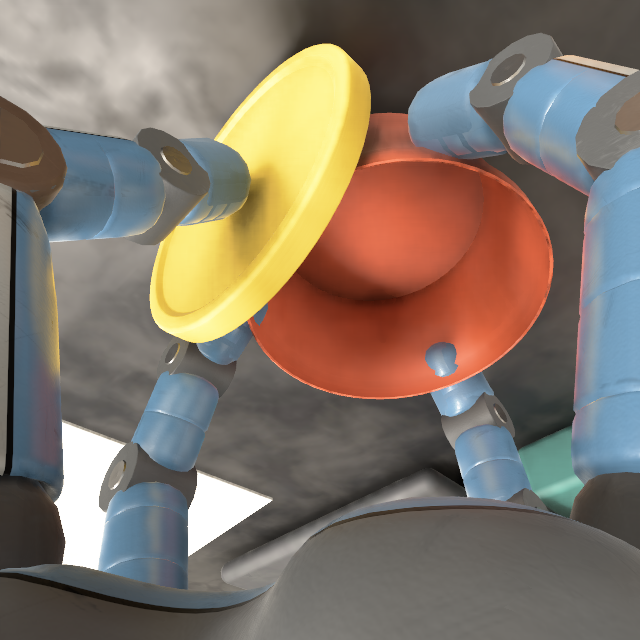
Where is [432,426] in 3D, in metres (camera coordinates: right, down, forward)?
(0.077, 0.073, 0.347)

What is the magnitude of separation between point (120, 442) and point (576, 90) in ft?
1.134

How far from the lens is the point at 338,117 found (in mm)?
126

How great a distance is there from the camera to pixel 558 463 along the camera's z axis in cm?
32.7

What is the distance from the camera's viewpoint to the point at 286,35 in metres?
0.182

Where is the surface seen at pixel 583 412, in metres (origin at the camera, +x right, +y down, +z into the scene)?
(0.033, 0.011, 0.062)

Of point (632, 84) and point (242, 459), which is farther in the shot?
point (242, 459)

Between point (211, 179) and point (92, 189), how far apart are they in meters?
0.037

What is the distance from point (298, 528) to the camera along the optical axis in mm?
432

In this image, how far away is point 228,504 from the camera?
412mm

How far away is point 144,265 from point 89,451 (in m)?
0.178

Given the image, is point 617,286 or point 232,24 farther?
point 232,24

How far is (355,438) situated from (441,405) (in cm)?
16.8

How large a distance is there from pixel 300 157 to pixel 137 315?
17.1 centimetres

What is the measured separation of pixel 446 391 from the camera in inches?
7.62

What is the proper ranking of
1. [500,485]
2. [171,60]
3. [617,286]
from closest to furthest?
[617,286] < [500,485] < [171,60]

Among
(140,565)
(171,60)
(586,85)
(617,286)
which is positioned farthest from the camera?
(171,60)

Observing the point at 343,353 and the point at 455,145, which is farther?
the point at 343,353

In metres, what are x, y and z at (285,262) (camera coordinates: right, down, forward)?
(-0.009, -0.014, 0.126)

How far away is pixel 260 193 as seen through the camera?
0.148 meters

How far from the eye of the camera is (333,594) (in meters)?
0.032

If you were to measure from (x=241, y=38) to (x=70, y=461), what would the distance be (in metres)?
0.314

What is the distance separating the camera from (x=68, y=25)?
17.9 centimetres
